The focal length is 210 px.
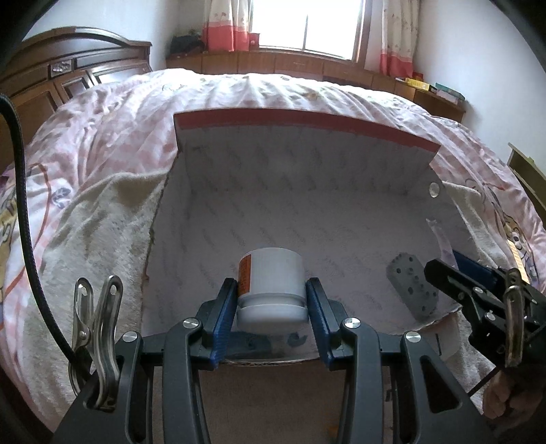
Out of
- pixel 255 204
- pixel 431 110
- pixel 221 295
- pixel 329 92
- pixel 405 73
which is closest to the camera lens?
pixel 221 295

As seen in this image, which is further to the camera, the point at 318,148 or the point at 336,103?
the point at 336,103

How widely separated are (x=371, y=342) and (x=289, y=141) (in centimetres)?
16.4

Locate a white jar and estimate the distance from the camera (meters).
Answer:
(271,285), 0.103 meters

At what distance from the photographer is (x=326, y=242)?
18.5 centimetres

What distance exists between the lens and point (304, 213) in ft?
0.666

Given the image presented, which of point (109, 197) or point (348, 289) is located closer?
point (348, 289)

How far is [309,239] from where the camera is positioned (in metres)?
0.186

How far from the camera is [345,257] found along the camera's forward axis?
17.7 cm

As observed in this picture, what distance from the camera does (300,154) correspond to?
0.186 metres

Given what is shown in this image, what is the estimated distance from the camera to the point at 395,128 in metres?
0.162

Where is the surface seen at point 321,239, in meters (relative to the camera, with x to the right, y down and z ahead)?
(0.044, 0.010, 0.186)

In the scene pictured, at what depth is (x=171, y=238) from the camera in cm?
14.8

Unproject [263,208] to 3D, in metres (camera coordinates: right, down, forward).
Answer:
(-0.009, -0.020, 0.203)

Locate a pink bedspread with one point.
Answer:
(102, 130)

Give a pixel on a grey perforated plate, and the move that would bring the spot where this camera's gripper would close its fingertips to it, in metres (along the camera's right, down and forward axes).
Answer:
[411,290], offset (0.125, 0.021, 0.024)

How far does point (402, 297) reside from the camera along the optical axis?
0.509 ft

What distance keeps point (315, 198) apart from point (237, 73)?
2.211 m

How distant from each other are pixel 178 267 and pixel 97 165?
0.935 feet

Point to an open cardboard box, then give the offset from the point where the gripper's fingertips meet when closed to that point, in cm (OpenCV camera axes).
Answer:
(307, 123), offset (2.9, -12.4, 2.9)

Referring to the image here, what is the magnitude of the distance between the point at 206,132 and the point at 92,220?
6.41 inches
